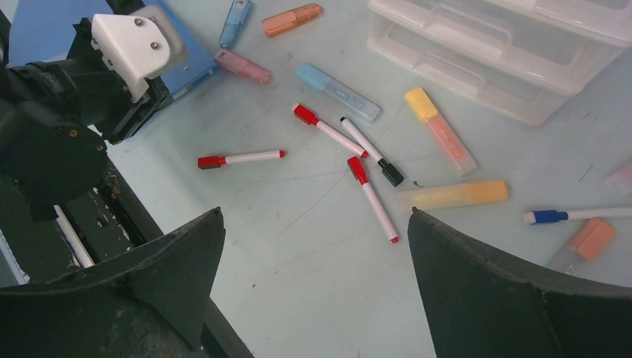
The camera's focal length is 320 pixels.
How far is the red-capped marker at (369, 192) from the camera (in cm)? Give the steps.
Actual size: about 10.4 cm
Opposite edges: (351, 158), (395, 243)
Size in pixels = sqrt((395 - 351)^2 + (243 - 158)^2) = 96 px
Depth = focal length * actual size / size in pixels = 320 * 10.4 / 96 = 34.7 cm
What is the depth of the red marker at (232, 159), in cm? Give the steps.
Actual size: about 10.6 cm
Opposite edges: (197, 163), (285, 155)
Size in pixels = sqrt((285 - 197)^2 + (163 - 155)^2) = 88 px
Depth = focal length * actual size / size in pixels = 320 * 10.6 / 88 = 38.5 cm
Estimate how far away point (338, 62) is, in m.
0.423
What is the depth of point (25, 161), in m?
0.194
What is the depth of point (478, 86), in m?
0.365
